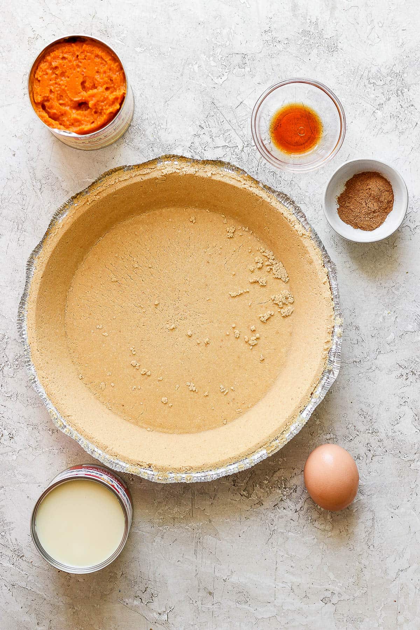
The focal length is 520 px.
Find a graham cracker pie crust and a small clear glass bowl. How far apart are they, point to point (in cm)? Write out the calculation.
Graham cracker pie crust: pixel (179, 316), depth ≈ 40.3 cm
Small clear glass bowl: pixel (310, 100), depth ≈ 40.7 cm
Gap in the image plane ≈ 19.8 cm
Depth gap = 40.7 - 40.3 = 0.4 cm
Total distance = √(gap in the image plane² + depth gap²) = √(19.8² + 0.4²) = 19.8 cm
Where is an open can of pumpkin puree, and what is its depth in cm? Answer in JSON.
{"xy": [82, 91], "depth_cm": 35.8}
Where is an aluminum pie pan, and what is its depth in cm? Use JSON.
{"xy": [259, 452], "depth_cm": 37.9}
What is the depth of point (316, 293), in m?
0.386
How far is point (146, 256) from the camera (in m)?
0.403
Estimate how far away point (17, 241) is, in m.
0.406
